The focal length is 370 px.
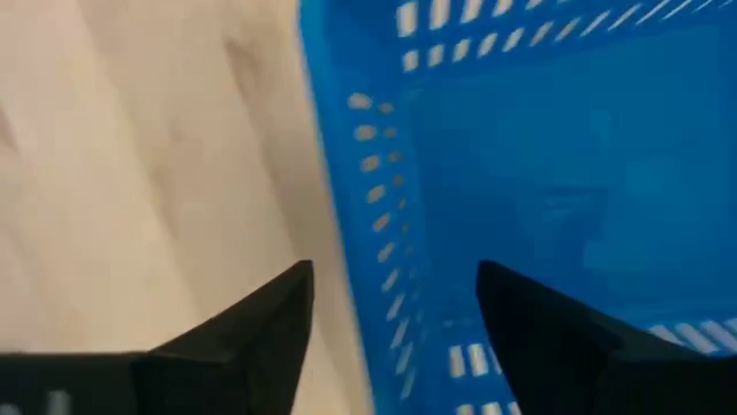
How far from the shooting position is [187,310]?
0.480 feet

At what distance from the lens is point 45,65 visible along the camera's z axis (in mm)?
137

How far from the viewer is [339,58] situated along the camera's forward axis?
0.219 ft

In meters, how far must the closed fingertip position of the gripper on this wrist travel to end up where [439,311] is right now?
0.030

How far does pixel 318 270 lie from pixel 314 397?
52 mm

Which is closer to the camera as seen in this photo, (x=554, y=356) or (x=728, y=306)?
(x=554, y=356)

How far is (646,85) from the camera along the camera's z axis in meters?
0.112

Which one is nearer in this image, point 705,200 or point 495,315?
point 495,315

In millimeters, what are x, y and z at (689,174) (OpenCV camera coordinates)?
(100, -11, 115)

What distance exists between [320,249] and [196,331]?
0.072m

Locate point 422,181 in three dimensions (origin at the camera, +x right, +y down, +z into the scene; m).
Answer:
(0.019, -0.009, 0.124)

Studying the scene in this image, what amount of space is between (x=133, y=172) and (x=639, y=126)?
0.174 meters

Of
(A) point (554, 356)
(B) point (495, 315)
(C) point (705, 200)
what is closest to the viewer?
(A) point (554, 356)

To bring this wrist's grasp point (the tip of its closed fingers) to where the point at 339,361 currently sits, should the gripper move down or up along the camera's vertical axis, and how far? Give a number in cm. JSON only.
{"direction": "down", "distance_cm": 3.9}

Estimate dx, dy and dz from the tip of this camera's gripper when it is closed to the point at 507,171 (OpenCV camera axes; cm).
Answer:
(3.6, -3.1, 1.2)

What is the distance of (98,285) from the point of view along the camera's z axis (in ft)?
0.492

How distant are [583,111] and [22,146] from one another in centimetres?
20.2

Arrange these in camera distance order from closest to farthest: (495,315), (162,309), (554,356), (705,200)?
(554,356)
(495,315)
(705,200)
(162,309)

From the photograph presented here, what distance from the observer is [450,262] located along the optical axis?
0.128m

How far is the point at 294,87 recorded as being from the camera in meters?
0.126

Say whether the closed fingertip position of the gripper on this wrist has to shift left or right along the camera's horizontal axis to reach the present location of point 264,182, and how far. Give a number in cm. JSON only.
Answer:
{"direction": "left", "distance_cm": 4.7}

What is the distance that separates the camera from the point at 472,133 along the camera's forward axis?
0.394 feet

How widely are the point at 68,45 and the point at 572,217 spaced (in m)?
0.186

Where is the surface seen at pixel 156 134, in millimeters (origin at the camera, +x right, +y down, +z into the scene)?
(-76, -28, 136)

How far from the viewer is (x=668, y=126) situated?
0.113 meters

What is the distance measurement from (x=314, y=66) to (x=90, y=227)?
0.132 meters

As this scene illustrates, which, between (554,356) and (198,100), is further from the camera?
(198,100)
